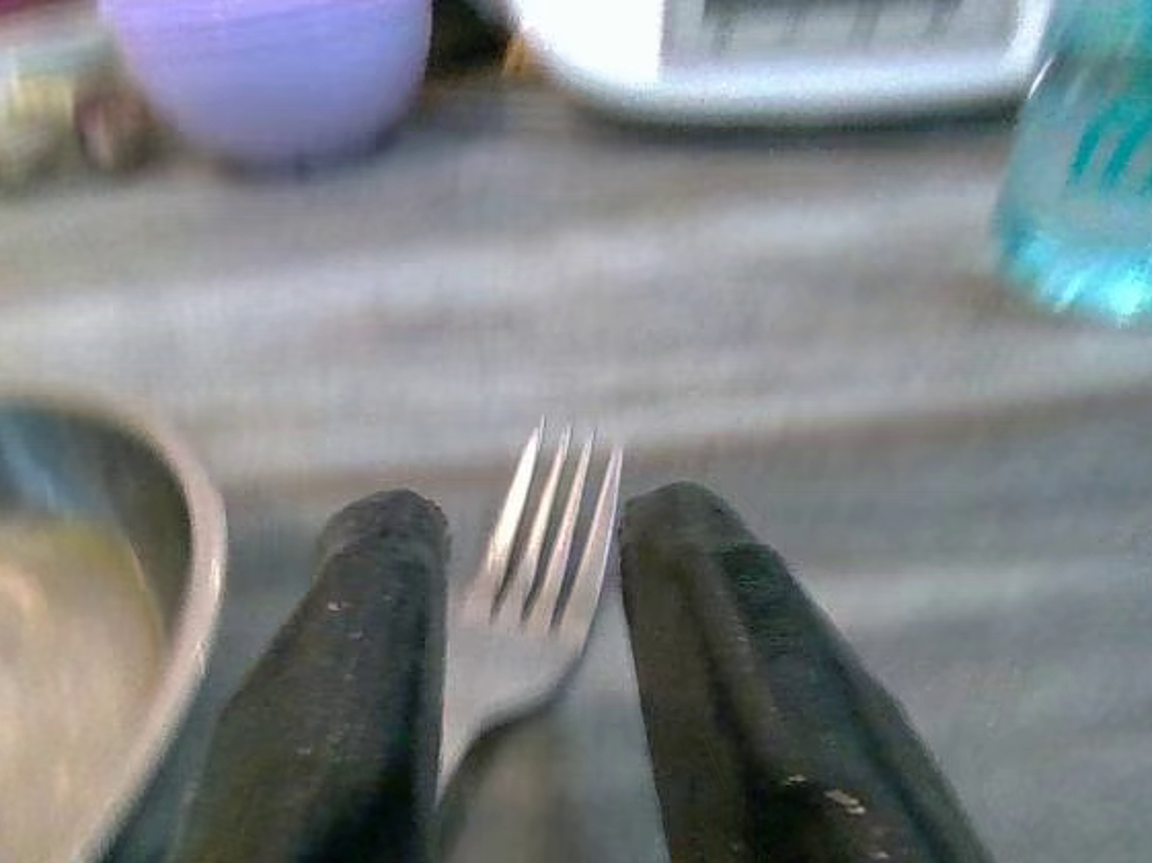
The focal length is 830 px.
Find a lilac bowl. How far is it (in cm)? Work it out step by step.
Position in the image: (267, 83)
Edges: (138, 83), (419, 83)
Apparent span = 419 - 138 = 281 px
Physical span ≈ 11.8 cm
Depth = focal length × physical span / apparent span = 830 × 11.8 / 281 = 34.9 cm
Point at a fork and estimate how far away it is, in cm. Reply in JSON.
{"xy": [522, 617], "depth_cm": 14.4}
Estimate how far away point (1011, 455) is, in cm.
16.6
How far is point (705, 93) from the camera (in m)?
0.309
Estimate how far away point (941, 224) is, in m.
0.253
